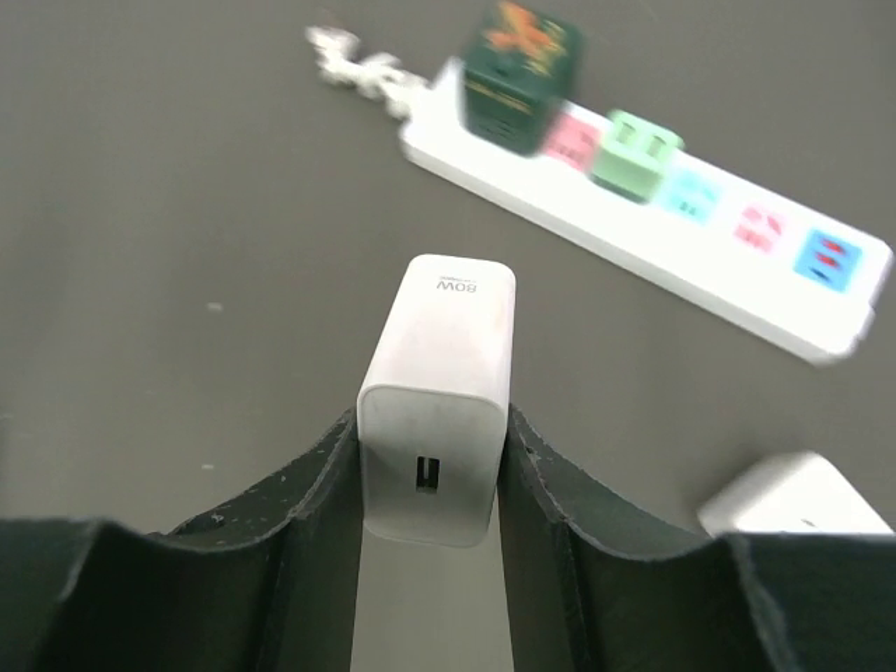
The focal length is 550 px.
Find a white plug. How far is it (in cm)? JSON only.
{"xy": [434, 399], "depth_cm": 11.1}
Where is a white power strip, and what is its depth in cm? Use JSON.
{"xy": [770, 265], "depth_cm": 32.0}
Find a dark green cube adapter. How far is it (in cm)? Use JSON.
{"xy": [524, 55], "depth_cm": 30.3}
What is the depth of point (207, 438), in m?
0.349
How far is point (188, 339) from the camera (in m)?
0.368
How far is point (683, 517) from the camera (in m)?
0.314
